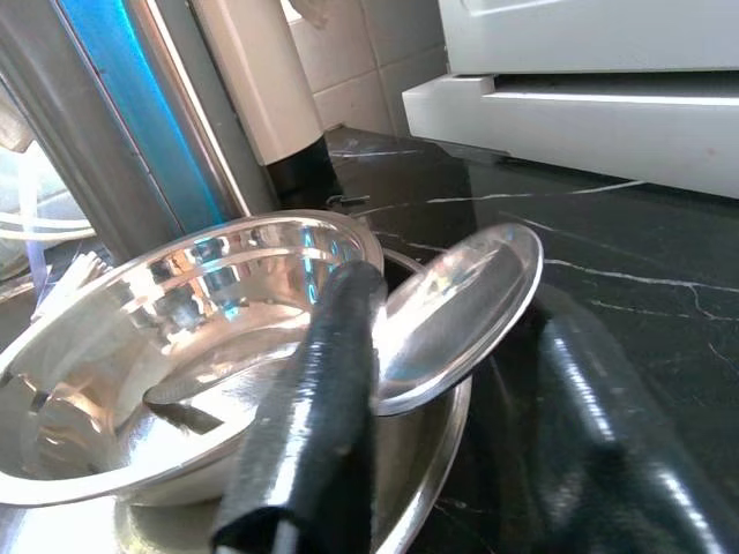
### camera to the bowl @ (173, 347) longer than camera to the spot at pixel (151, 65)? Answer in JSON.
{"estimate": false}

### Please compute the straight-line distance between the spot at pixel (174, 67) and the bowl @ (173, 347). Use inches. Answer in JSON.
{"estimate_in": 5.8}

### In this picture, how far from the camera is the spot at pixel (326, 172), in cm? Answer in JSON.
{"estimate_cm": 44.9}

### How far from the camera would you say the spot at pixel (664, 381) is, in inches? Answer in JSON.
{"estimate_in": 6.0}

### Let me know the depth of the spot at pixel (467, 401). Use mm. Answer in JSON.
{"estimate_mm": 136}

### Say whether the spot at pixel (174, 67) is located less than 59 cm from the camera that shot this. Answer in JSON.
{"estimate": true}

